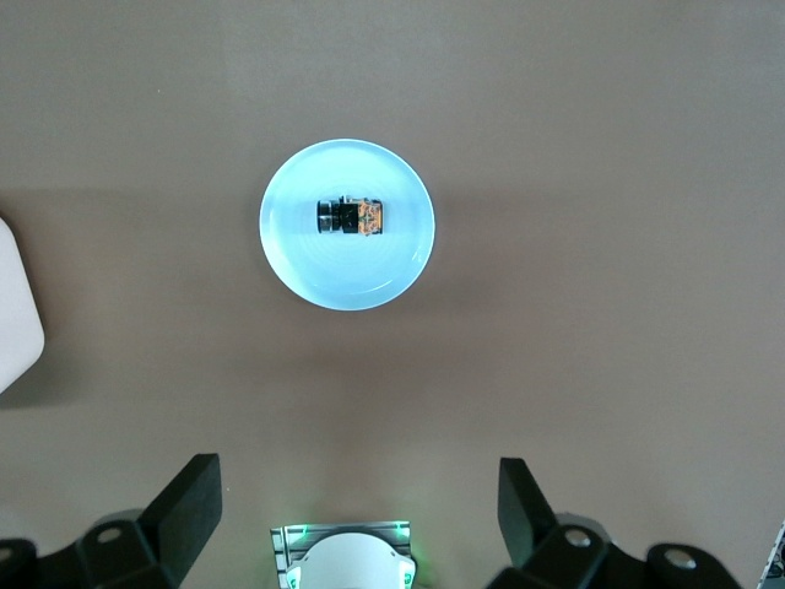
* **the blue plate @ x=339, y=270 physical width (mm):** 183
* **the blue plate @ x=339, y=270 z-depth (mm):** 535
